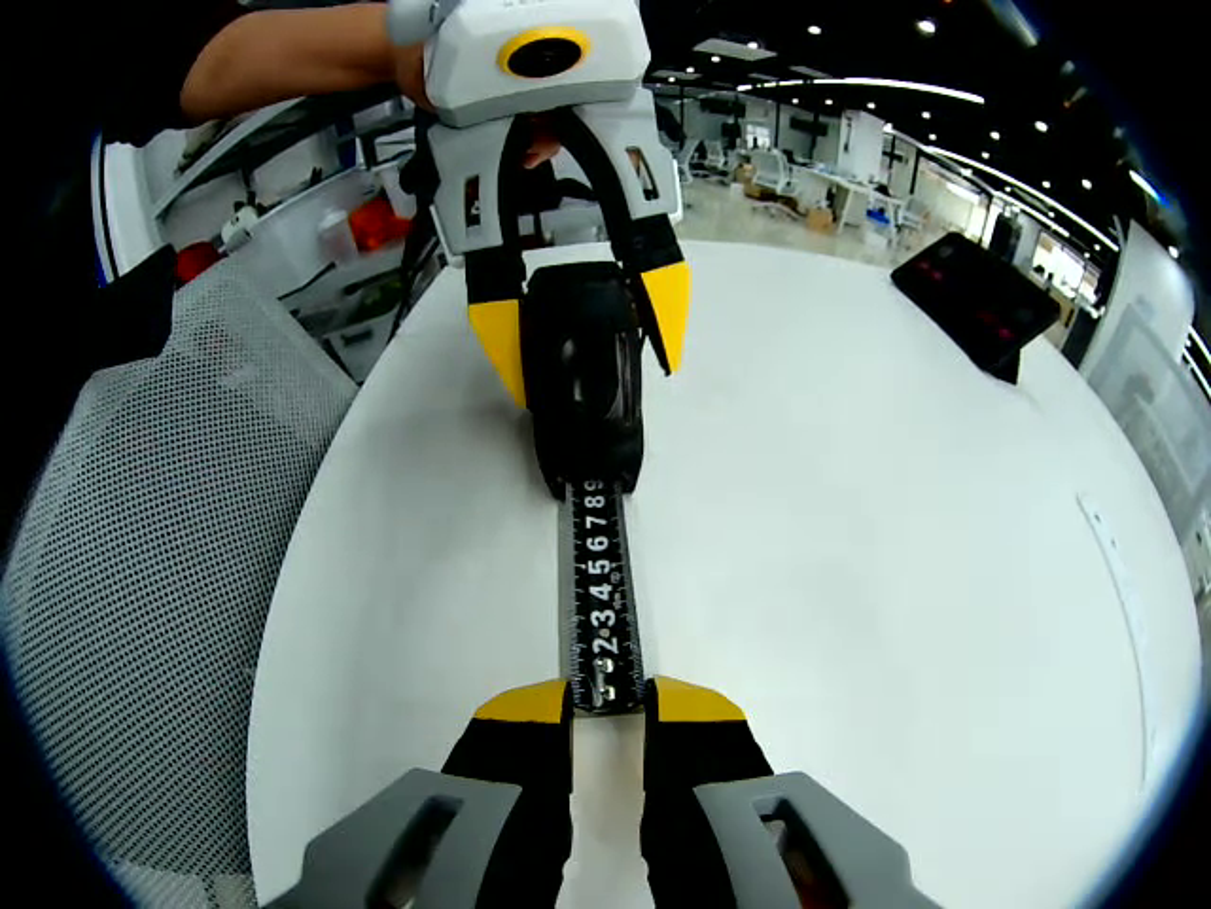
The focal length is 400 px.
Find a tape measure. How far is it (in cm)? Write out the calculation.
Location: (602, 625)
Opposite edges: (570, 601), (632, 593)
Size in the image = √((632 - 570)² + (601 - 593)²) = 63 px
Actual size ≈ 2.2 cm
Distance = focal length × actual size / size in the image = 400 × 2.2 / 63 = 14.0 cm
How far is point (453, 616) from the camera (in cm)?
14.4
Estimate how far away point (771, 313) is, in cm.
28.9
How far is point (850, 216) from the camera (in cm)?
278.6
